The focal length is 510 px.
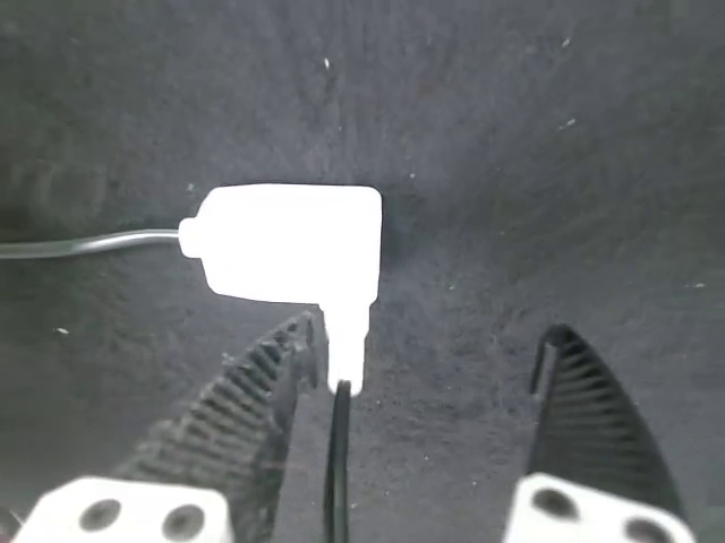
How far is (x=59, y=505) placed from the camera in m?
0.073

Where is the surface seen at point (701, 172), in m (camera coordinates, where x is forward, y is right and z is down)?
(0.142, 0.095, -0.025)

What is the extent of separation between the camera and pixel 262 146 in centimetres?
14.5

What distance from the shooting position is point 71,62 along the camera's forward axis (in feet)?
0.442

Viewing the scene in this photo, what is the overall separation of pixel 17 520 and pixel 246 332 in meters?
0.171

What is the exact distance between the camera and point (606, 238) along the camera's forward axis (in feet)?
0.502

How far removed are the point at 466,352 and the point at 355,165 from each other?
76 mm

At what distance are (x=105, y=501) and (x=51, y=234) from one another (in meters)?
0.115

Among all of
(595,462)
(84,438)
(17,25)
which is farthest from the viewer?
(84,438)

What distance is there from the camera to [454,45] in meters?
0.129

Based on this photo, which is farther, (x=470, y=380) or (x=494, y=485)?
(x=494, y=485)

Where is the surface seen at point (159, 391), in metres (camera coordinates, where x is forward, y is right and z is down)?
(0.194, -0.074, 0.048)

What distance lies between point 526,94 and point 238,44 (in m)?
0.075

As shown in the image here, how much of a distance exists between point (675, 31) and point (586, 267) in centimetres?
6.7

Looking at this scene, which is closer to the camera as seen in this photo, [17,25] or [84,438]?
[17,25]

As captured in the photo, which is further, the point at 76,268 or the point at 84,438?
the point at 84,438

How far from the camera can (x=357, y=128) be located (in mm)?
141

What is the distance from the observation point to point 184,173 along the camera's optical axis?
0.151 meters

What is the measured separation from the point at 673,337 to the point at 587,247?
0.048 m

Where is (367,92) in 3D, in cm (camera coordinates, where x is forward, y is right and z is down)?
(13.6, 0.3, -4.5)

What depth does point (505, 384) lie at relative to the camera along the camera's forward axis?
18.3 cm

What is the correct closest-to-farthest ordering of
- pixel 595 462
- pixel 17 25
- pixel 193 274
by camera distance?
pixel 595 462 < pixel 17 25 < pixel 193 274

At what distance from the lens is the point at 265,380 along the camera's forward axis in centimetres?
10.4
